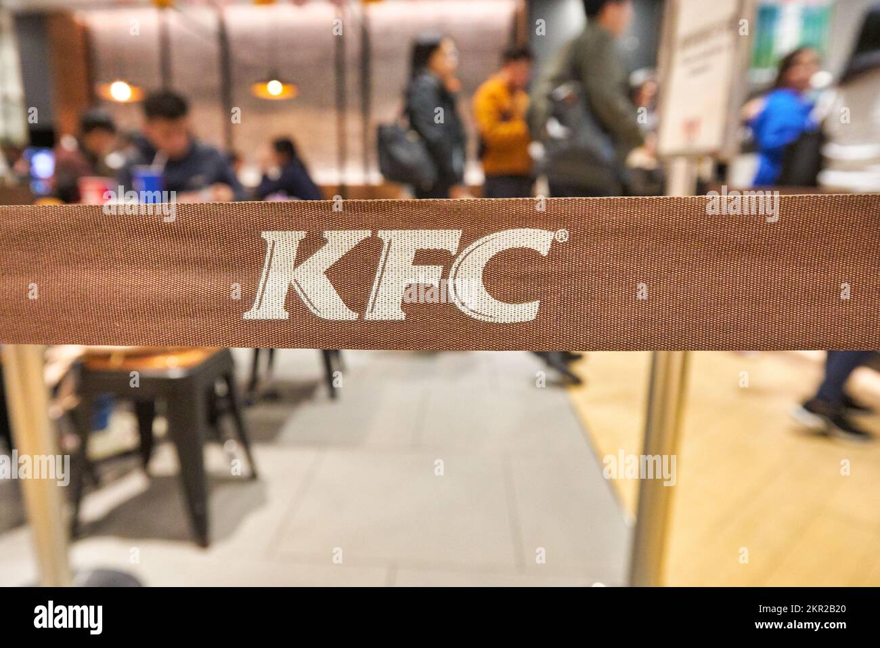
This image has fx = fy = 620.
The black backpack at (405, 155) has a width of 0.26 m.
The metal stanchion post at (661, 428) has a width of 0.07 m.
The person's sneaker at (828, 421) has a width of 0.10 m.
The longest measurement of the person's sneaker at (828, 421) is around 0.30 m.
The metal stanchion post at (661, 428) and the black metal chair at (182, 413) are 1.23 m apart.
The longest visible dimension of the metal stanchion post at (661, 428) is 0.90 m.
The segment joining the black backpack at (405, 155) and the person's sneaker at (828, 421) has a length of 2.14 m.
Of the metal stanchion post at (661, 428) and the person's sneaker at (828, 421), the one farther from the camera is the person's sneaker.
